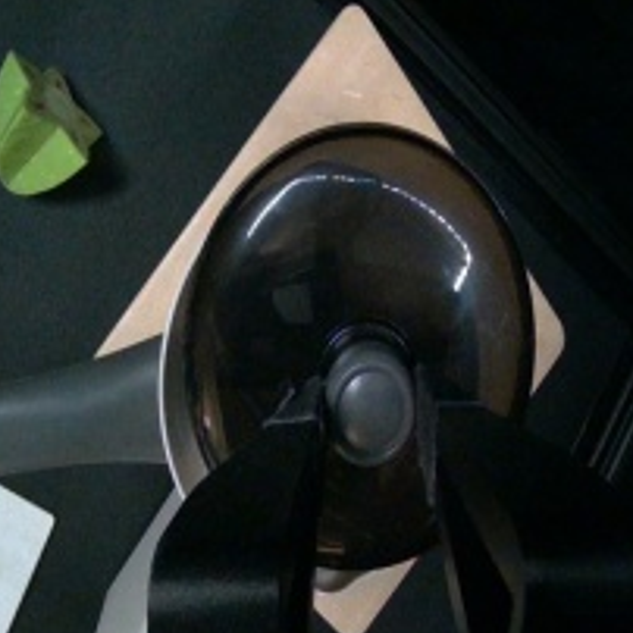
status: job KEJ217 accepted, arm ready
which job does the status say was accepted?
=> job KEJ217
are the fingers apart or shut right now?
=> open, around the knob
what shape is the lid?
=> it's round, with a knob in the middle.
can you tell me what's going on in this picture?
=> a dark, see-through lid with a knob sits over a pan with a grey handle, and there's a light wooden board underneath. two black gripper fingers reach in from the bottom, on either side of the knob. there's also a bright green object on the dark surface at the upper left, and part of a pale flat thing at the lower left.
What's the camera-distance offset of pixel (x=537, y=217) beyond the pan at (x=67, y=430)? In centimeters, please. No need to be exact.
=> Approx. 20 cm
